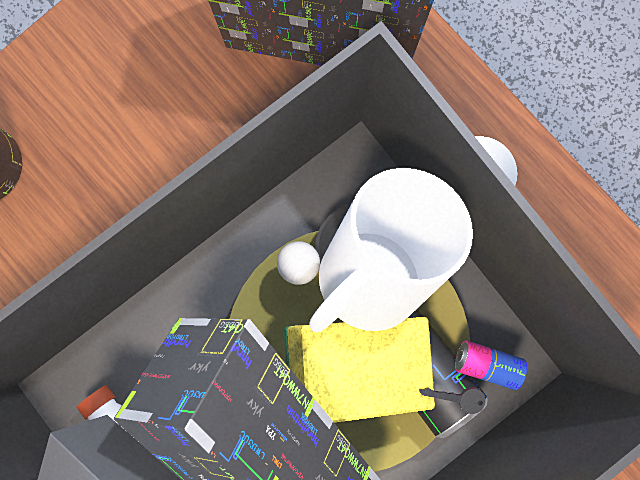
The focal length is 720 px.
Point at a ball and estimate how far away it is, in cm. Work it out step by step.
Location: (298, 263)
Opposite edges: (298, 241), (298, 284)
Size in pixels = 284 - 241 = 43 px
Actual size ≈ 3.4 cm
Depth = focal length × actual size / size in pixels = 720 × 3.4 / 43 = 56.9 cm
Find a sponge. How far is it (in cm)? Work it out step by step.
Location: (363, 368)
Opposite edges: (356, 328), (363, 418)
Size in pixels = √((363 - 356)² + (418 - 328)²) = 90 px
Actual size ≈ 6.5 cm
Depth = focal length × actual size / size in pixels = 720 × 6.5 / 90 = 52.0 cm
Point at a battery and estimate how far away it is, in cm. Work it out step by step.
Location: (491, 365)
Opposite edges: (457, 354), (525, 376)
Size in pixels = √((525 - 457)² + (376 - 354)²) = 71 px
Actual size ≈ 5.5 cm
Depth = focal length × actual size / size in pixels = 720 × 5.5 / 71 = 55.8 cm
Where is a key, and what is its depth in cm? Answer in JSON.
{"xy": [463, 398], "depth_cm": 54.3}
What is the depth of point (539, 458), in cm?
50.8
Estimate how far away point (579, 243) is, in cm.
65.6
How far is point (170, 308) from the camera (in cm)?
64.9
